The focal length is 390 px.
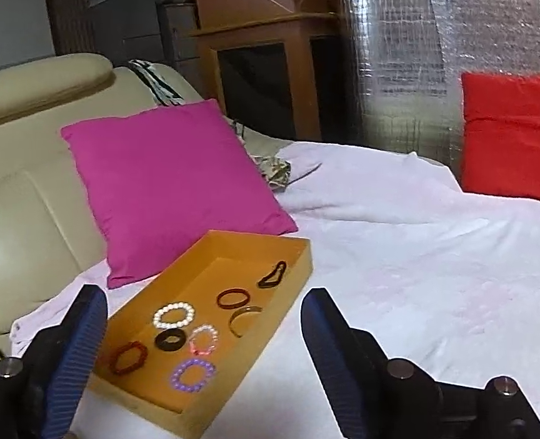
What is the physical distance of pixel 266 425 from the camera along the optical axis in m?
0.399

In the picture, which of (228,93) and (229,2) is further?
(228,93)

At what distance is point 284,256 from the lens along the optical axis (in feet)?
2.178

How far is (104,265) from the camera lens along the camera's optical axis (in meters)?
0.722

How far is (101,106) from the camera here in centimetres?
93.0

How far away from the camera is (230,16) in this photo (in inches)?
44.41

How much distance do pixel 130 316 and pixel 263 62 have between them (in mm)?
909

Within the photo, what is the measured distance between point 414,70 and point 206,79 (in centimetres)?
71.4

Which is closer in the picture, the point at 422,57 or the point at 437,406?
the point at 437,406

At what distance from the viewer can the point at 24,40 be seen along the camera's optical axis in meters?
3.307

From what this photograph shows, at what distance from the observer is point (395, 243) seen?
71.2 cm

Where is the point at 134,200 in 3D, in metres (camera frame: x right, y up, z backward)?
(-0.253, 0.034, -0.691)

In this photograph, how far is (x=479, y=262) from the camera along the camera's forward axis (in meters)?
0.607

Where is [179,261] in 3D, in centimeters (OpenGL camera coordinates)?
(-15.1, -7.2, -63.8)

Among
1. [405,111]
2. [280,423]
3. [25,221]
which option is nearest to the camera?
[280,423]

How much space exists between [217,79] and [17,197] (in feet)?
2.690

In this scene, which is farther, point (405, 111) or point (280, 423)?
point (405, 111)

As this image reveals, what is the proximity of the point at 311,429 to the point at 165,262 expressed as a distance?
1.401 feet

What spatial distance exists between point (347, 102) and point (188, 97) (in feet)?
1.799

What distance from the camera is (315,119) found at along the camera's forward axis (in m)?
1.175

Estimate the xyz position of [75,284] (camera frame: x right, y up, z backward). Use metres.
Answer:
(-0.370, -0.132, -0.672)

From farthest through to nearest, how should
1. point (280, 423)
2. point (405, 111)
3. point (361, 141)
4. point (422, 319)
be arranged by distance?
point (361, 141) > point (405, 111) > point (422, 319) > point (280, 423)

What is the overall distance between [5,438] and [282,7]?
3.871 ft
